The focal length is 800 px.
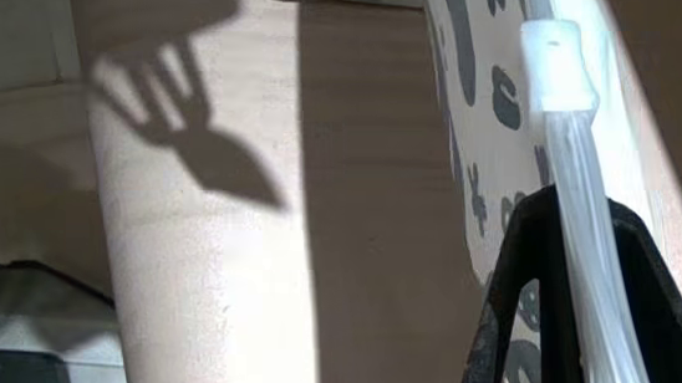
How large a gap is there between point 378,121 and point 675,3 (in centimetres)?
15.4

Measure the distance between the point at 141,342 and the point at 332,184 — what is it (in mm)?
79

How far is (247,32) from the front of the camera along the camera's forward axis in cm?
30.6

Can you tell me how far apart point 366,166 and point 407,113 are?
2.7 cm

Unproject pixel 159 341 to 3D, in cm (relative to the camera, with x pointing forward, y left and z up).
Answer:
(26.1, 5.4, -4.7)

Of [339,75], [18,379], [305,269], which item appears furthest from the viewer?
[18,379]

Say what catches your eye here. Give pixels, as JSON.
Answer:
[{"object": "bag", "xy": [482, 41]}]

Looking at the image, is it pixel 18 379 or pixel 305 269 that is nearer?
pixel 305 269

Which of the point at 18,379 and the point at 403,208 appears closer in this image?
the point at 403,208

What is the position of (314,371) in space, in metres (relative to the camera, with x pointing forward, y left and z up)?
(0.255, 0.007, -0.056)

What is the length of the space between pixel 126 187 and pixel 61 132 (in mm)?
868

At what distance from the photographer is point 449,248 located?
0.278 metres

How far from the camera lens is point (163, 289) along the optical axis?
0.266 meters

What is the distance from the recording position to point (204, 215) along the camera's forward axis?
27.5 centimetres

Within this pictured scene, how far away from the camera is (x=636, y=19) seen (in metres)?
0.335

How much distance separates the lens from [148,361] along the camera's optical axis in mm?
261

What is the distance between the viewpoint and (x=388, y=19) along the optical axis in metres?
0.317

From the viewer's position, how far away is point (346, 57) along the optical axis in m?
0.306
